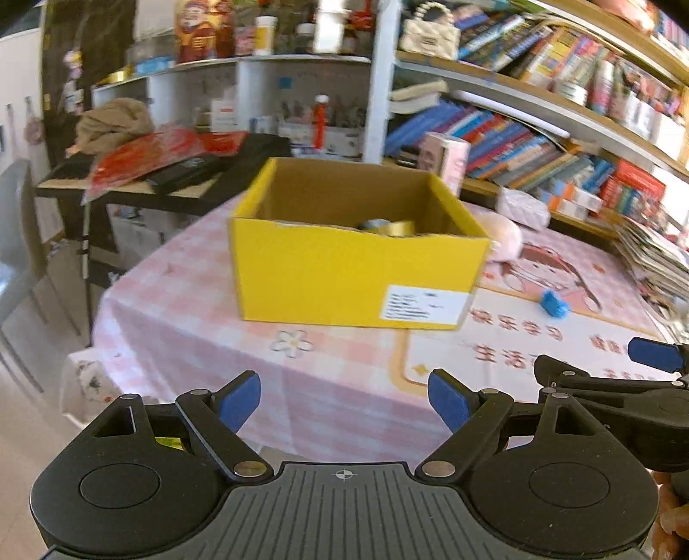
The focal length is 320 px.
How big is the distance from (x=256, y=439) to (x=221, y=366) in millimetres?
133

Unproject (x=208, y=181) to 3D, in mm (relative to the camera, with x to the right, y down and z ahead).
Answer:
(-297, -249, 614)

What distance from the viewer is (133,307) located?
32.3 cm

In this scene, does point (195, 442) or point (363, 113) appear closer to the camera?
point (195, 442)

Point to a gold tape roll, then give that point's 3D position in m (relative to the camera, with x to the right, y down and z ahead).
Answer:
[394, 227], at (0.055, -0.081, 0.362)

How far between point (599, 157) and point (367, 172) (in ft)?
2.48

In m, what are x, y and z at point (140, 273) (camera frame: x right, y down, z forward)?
(-0.280, -0.033, 0.373)

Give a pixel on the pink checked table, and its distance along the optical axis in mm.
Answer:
(194, 327), 313 mm

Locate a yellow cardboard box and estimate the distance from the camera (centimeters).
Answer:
(344, 275), 29.6 centimeters

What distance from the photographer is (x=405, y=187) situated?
0.45 m

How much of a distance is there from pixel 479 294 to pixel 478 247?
150 millimetres

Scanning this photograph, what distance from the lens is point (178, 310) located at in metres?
0.33

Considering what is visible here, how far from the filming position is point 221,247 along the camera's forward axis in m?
0.44

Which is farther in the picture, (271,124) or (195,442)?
(271,124)

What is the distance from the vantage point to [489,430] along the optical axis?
0.237ft

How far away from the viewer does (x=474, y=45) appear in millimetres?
534

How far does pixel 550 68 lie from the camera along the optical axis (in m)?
0.52

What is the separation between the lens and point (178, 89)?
89.6 cm

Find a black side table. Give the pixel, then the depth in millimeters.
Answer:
(154,202), 587 millimeters

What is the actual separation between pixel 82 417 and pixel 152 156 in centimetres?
91.4

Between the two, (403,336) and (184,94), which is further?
(184,94)
